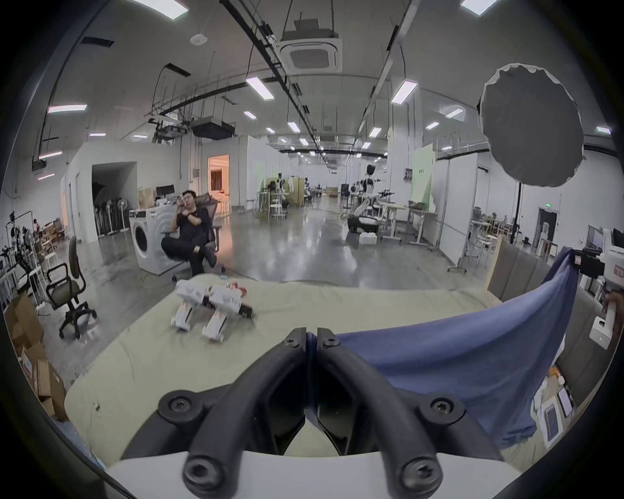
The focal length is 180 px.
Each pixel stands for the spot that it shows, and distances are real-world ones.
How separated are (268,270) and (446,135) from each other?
740.9 centimetres

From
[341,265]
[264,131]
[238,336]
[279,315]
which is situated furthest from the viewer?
[264,131]

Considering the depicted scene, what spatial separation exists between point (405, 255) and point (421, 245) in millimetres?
850

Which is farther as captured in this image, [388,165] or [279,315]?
[388,165]

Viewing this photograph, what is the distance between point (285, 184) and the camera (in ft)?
21.380

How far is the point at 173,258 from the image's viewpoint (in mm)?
1338

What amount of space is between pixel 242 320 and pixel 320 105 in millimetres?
7448

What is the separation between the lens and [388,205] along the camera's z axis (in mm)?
3545

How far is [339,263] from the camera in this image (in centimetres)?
254.0

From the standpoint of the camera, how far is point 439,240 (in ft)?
9.906

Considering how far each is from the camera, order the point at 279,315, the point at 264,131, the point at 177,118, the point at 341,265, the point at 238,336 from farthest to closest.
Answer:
the point at 264,131 → the point at 177,118 → the point at 341,265 → the point at 279,315 → the point at 238,336

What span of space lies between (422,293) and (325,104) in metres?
7.174

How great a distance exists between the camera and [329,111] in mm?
5765

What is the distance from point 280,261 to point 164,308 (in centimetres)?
193.0

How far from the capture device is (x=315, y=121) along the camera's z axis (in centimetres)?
651.3

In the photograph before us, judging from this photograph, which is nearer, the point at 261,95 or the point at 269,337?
the point at 269,337

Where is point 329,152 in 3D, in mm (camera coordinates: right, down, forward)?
(617, -3658, 6280)

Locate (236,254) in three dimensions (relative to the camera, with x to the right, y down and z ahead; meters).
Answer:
(-1.214, 0.067, 2.794)

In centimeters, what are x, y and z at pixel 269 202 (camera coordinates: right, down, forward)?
(-135.0, -147.1, 552.7)

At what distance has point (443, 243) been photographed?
285.3 centimetres

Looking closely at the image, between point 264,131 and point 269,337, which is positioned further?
point 264,131

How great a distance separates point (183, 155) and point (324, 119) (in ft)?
18.843

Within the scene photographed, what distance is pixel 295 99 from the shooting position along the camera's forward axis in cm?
479.0
